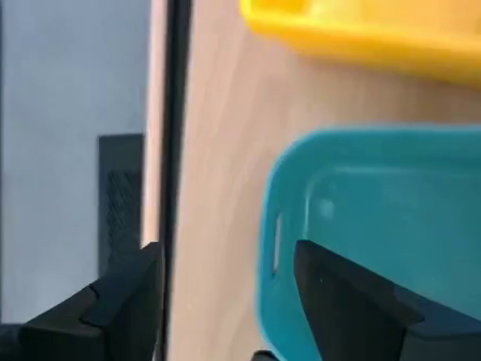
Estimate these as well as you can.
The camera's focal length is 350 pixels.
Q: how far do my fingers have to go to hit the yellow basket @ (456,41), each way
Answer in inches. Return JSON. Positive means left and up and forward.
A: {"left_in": -3.3, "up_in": 2.6, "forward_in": 1.6}
